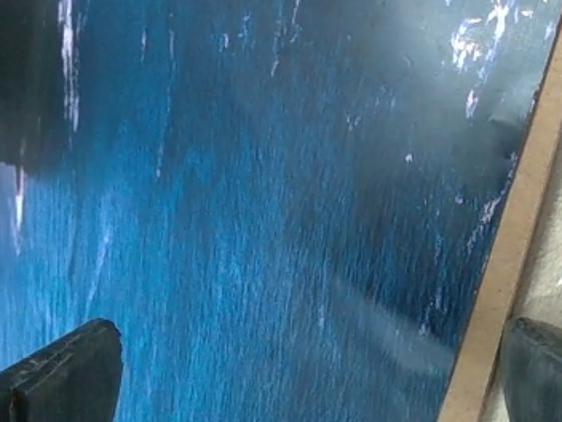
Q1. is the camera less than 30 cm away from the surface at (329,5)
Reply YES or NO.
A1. YES.

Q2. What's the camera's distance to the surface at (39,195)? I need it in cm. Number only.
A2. 24.6

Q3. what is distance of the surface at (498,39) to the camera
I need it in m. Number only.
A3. 0.137

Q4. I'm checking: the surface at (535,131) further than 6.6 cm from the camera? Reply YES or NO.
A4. YES.

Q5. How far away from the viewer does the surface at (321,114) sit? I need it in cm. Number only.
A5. 16.6

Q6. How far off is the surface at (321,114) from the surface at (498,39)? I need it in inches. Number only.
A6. 1.8

